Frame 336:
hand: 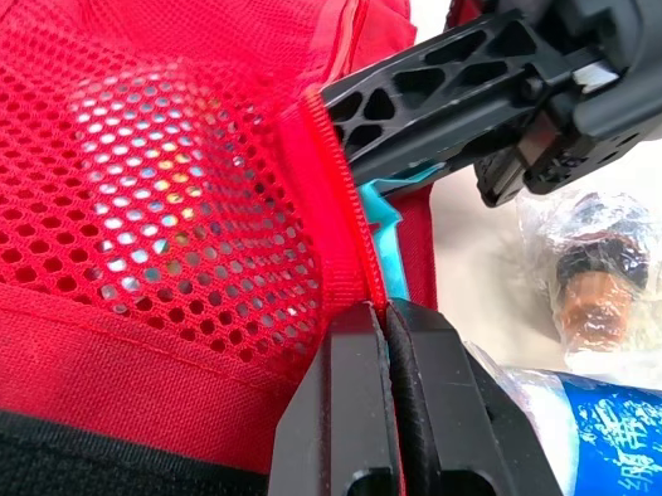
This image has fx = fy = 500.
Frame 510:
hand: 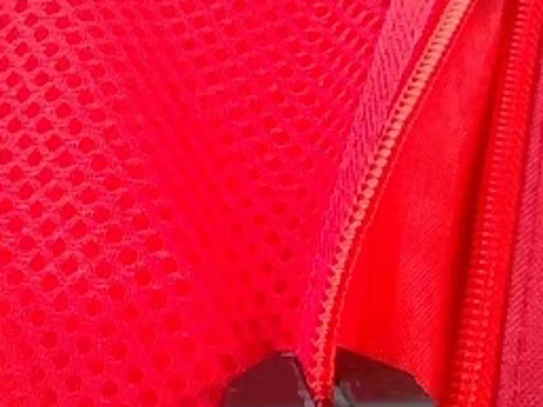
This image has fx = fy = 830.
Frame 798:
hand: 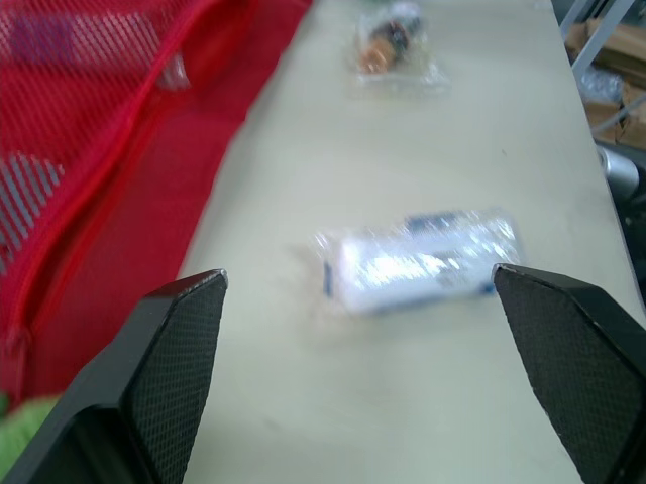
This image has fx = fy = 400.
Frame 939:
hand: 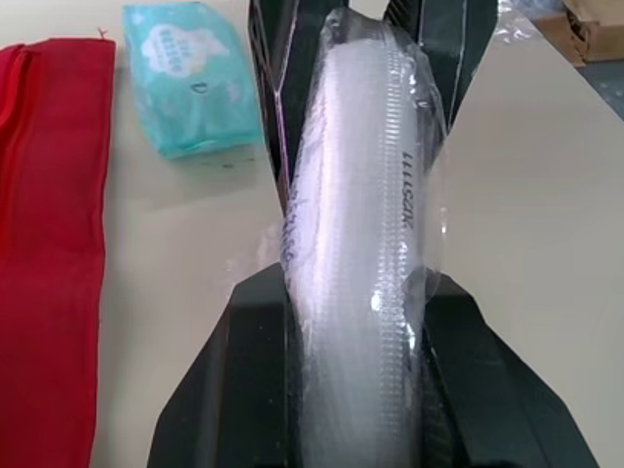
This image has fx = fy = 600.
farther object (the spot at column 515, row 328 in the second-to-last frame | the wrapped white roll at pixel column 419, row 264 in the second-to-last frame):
the wrapped white roll at pixel column 419, row 264 in the second-to-last frame
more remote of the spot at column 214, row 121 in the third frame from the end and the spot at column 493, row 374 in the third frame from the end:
the spot at column 214, row 121 in the third frame from the end
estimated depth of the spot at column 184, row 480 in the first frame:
3.2 inches
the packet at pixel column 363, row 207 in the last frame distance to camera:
2.8 inches
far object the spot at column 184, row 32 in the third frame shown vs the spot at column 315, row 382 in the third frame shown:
the spot at column 184, row 32 in the third frame shown
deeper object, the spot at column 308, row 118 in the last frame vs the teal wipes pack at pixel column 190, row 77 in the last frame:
the teal wipes pack at pixel column 190, row 77 in the last frame
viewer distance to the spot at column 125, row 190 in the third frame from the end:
4.5 inches
